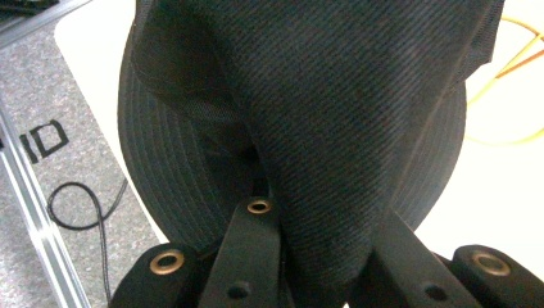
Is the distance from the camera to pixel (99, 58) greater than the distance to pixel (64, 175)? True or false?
false
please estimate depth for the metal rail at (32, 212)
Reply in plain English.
I'd say 93.6 centimetres.
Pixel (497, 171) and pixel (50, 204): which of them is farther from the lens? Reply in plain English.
Pixel (50, 204) is further.
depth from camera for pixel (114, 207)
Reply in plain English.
93.7 centimetres.
